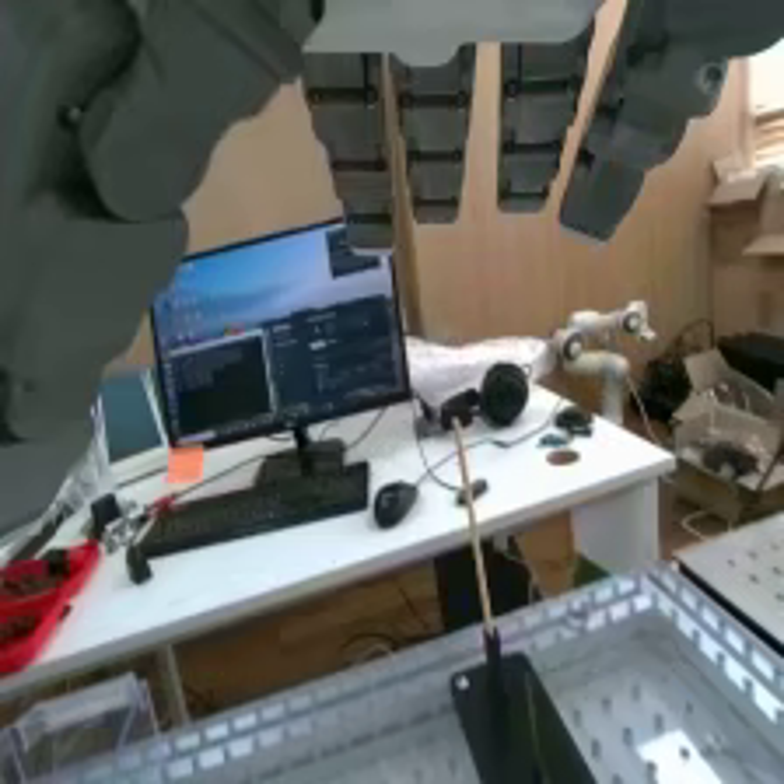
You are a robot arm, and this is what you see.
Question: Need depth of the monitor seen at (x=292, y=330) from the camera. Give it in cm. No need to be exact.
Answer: 106 cm

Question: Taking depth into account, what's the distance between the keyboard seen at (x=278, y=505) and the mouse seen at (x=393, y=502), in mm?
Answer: 248 mm

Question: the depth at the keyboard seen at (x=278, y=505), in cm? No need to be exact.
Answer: 92 cm

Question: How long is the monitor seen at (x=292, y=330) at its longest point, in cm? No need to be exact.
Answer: 53 cm

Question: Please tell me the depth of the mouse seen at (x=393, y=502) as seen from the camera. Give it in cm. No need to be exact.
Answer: 81 cm

